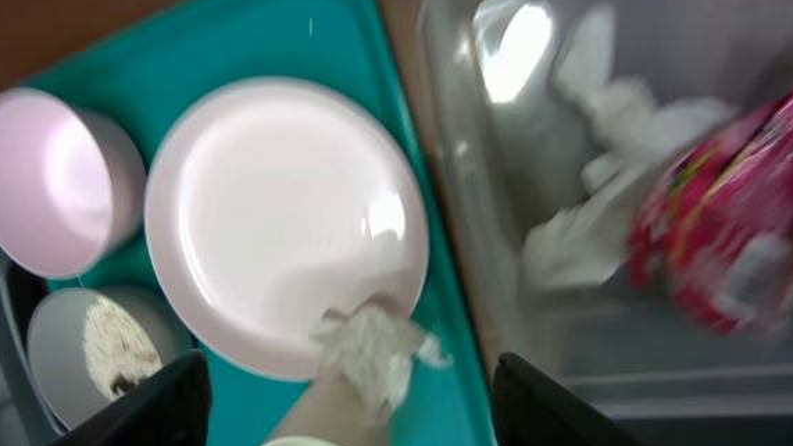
how far left-right is the plate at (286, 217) relative to the hand
41 mm to the left

150 mm forward along the gripper axis — would that still leave it short of the plate? (Y/N)
Y

